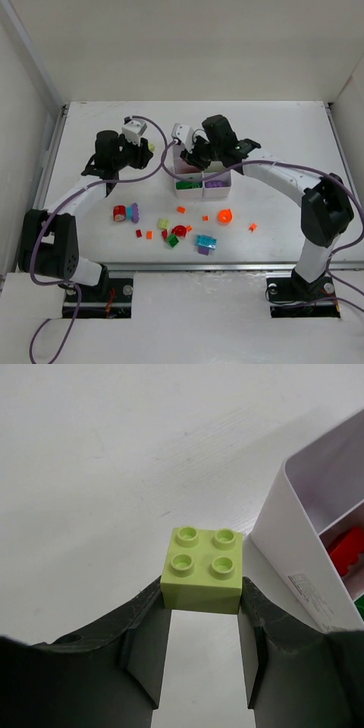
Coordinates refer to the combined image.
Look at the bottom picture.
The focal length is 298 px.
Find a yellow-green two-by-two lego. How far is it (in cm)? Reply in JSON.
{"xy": [202, 570], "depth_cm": 11.9}
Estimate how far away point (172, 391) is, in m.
0.347
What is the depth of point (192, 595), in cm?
11.8
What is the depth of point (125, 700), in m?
0.075
